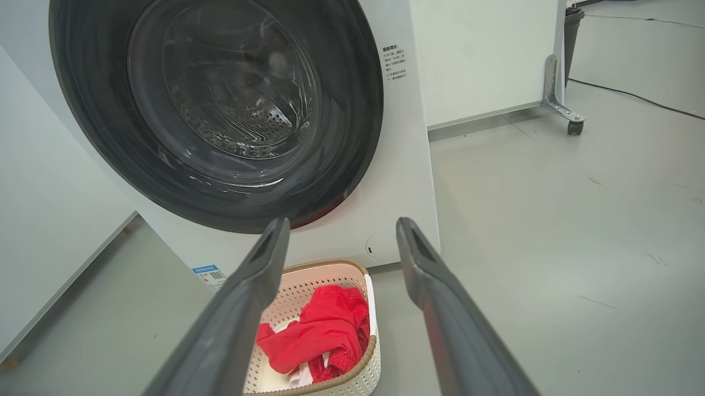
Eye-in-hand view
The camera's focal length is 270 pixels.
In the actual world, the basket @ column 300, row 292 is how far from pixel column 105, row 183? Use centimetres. 111.7 cm.
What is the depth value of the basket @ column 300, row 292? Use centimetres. 58.1 cm.
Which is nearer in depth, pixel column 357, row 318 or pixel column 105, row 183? Pixel column 357, row 318.
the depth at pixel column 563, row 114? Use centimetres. 92.8 cm.
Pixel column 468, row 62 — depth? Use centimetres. 93.9 cm.
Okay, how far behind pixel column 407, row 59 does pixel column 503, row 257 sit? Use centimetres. 22.5 cm.
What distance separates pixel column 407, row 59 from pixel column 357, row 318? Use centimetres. 43.6 cm.
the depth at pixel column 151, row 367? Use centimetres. 66.9 cm.
